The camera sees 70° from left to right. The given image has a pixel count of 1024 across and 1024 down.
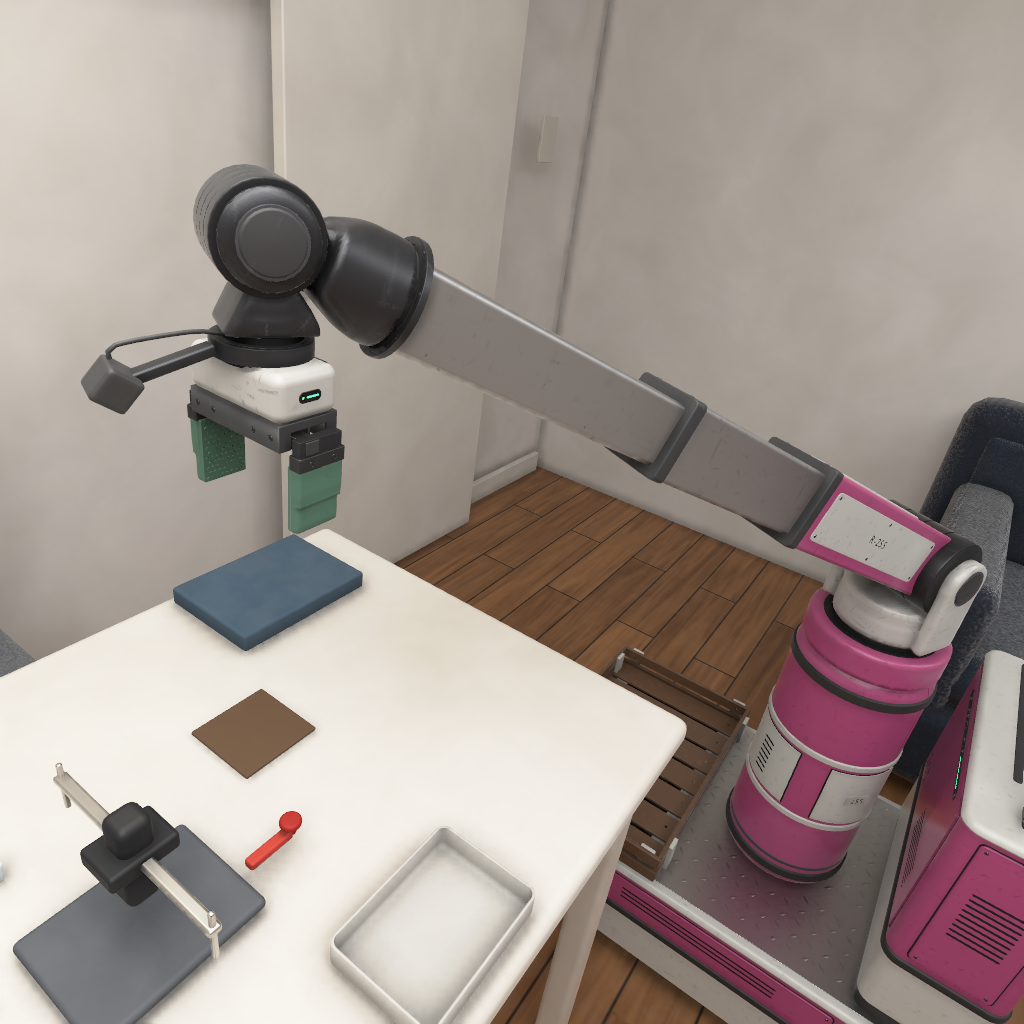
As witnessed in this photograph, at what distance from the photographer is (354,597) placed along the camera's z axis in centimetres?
111.5

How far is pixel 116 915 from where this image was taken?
641 mm

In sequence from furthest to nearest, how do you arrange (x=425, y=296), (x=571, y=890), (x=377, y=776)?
(x=377, y=776)
(x=571, y=890)
(x=425, y=296)

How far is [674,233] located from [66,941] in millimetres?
2703

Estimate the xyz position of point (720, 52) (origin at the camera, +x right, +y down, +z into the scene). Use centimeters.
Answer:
(69.4, -152.9, 242.7)

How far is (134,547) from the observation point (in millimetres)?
1805

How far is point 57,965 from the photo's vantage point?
600mm

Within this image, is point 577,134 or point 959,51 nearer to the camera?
point 959,51

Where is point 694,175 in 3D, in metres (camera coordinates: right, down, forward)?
(0.651, -1.201, 2.603)

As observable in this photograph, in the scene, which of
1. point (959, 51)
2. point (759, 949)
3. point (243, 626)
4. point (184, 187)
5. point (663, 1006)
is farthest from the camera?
point (959, 51)

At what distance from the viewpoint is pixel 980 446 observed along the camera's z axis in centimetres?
218.1

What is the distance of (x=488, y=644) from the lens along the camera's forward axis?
105.9cm

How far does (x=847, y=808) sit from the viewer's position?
124.4 cm

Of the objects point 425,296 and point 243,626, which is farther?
point 243,626

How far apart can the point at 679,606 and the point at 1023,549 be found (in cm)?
104.2

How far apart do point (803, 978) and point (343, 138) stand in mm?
1943

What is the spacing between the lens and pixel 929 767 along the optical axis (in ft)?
4.525

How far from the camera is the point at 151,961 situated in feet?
2.008

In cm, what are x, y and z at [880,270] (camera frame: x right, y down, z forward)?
(120.0, -78.6, 237.5)

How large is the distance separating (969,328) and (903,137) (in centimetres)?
61.9

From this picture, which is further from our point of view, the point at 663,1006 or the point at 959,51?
the point at 959,51

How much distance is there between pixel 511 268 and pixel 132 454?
1529 millimetres

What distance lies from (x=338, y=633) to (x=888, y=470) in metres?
2.213
